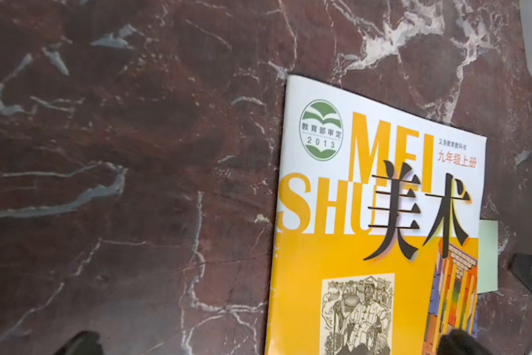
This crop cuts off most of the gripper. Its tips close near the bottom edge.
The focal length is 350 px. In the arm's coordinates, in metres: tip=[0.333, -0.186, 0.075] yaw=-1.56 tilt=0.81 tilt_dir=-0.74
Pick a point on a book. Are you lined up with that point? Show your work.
Book: pixel (380, 180)
Where the gripper would land if lowered straight down: (186, 289)
Offset right in the image ≈ 0.119 m
Offset up in the image ≈ 0.040 m
Image right, in the arm's axes = (cos(yaw), sin(yaw)) = (cos(-1.56), sin(-1.56)) = (0.011, -1.000)
Image up, in the arm's axes = (-sin(yaw), cos(yaw)) = (1.000, 0.011)
Move = offset right · image right + offset up · image up = 0.119 · (0.011, -1.000) + 0.040 · (1.000, 0.011) = (0.041, -0.119) m
Target = tip + move = (0.333, -0.186) + (0.041, -0.119) = (0.374, -0.305) m
Distance to move = √(0.041² + (-0.119)²) = 0.126 m
Lined up (within 0.02 m)? 0.126 ≥ 0.02, so no
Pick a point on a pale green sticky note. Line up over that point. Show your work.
Pale green sticky note: pixel (487, 226)
Where the gripper would land if lowered straight down: (186, 289)
Offset right in the image ≈ 0.249 m
Offset up in the image ≈ 0.004 m
Image right, in the arm's axes = (cos(yaw), sin(yaw)) = (cos(-1.56), sin(-1.56)) = (0.011, -1.000)
Image up, in the arm's axes = (-sin(yaw), cos(yaw)) = (1.000, 0.011)
Move = offset right · image right + offset up · image up = 0.249 · (0.011, -1.000) + 0.004 · (1.000, 0.011) = (0.007, -0.249) m
Target = tip + move = (0.333, -0.186) + (0.007, -0.249) = (0.340, -0.435) m
Distance to move = √(0.007² + (-0.249)²) = 0.249 m
Lined up before the move (within 0.02 m)? 0.249 ≥ 0.02, so no
